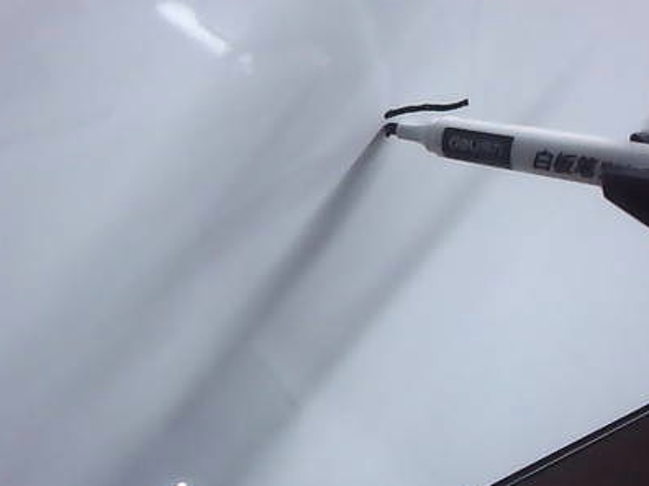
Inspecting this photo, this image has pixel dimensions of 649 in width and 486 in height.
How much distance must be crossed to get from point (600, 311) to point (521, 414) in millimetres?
85

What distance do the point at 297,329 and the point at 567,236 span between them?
0.532ft

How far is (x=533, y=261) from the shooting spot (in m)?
0.396

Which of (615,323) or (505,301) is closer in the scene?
(505,301)

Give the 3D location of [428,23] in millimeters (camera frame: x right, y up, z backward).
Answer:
(39, 82, -285)

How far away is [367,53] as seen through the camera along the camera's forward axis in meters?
0.278

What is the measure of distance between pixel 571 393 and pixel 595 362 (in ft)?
0.089

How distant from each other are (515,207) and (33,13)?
232 millimetres

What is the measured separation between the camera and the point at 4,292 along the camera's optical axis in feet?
0.842

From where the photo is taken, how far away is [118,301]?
0.921 ft

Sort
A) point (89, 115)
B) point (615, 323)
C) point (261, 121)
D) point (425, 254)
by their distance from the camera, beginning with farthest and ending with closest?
point (615, 323)
point (425, 254)
point (261, 121)
point (89, 115)

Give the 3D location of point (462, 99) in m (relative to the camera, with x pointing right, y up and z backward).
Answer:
(0.057, 0.059, -0.312)

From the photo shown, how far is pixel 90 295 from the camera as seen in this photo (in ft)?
0.898

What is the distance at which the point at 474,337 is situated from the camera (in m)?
0.407

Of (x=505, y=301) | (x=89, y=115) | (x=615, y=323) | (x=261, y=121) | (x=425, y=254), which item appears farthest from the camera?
(x=615, y=323)

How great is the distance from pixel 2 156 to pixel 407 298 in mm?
196

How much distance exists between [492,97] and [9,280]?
20.3 cm

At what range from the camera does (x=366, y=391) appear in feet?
1.261

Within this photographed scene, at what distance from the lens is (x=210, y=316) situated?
30.6 cm

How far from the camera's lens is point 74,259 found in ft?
0.863

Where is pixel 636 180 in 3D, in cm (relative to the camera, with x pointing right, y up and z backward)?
(9.3, 1.8, -22.3)

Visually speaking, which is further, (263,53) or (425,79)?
(425,79)

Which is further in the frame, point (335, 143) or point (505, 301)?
point (505, 301)
